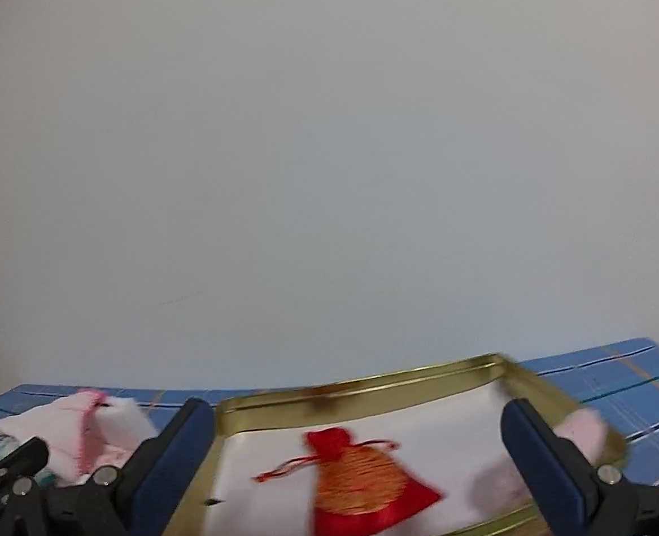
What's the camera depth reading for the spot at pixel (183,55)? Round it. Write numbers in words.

fourteen inches

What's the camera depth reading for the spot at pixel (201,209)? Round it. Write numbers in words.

sixteen inches

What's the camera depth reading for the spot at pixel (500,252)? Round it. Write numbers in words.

fourteen inches

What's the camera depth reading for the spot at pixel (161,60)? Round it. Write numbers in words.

fourteen inches

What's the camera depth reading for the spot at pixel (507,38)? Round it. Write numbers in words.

twelve inches

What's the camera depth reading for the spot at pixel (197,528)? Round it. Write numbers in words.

seven inches

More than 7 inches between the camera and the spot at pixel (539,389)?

yep

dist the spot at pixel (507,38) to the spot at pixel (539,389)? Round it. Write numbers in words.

sixteen inches

